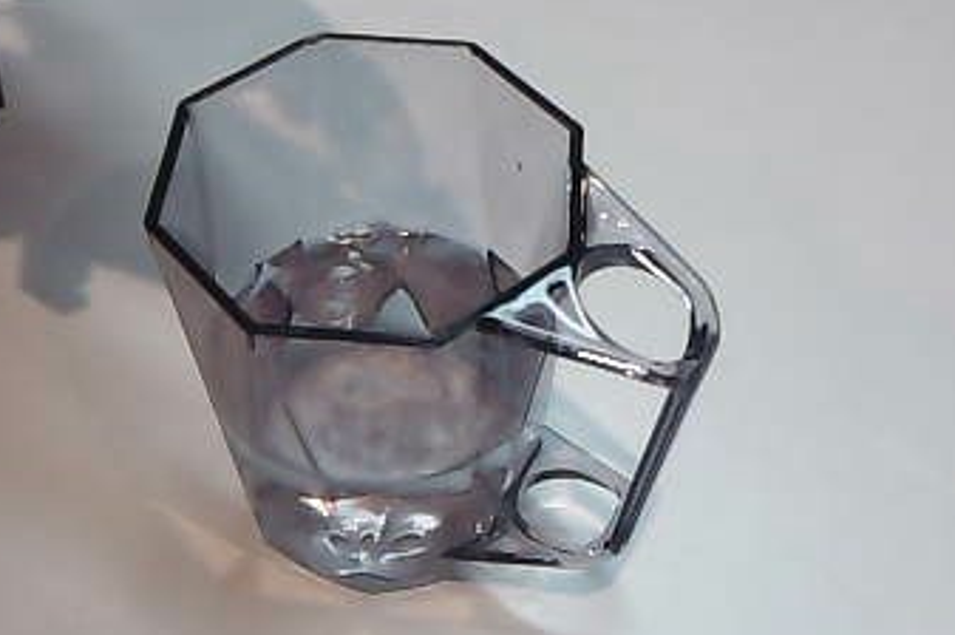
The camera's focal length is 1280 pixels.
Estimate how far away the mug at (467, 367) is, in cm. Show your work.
True span ≈ 12.3 cm
Opposite edges: (340, 34), (544, 566)
Apparent span = sqrt((544 - 340)^2 + (566 - 34)^2) = 570 px
Distance = focal length * true span / apparent span = 1280 * 12.3 / 570 = 27.6 cm
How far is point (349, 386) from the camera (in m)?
0.23
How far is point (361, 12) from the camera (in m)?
0.41
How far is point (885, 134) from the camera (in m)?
0.38
